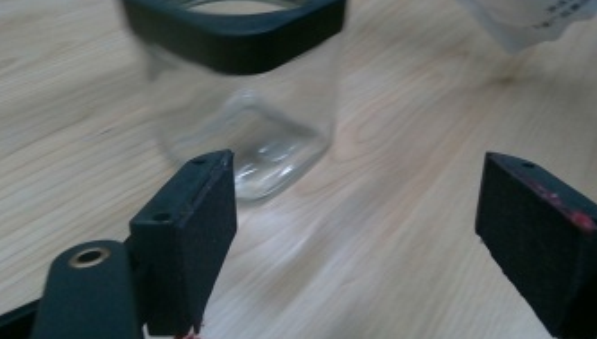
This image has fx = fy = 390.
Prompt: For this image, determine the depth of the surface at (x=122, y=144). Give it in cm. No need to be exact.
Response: Roughly 21cm from the viewpoint.

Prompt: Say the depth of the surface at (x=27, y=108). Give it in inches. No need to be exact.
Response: Roughly 9in.

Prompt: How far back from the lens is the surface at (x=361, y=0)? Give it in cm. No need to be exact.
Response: The surface at (x=361, y=0) sits about 37cm away.

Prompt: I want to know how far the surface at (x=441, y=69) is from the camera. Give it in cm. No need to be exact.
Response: It's roughly 28cm from the lens.

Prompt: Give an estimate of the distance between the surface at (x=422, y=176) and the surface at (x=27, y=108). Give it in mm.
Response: 221mm or so.

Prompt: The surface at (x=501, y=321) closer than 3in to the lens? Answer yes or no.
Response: no

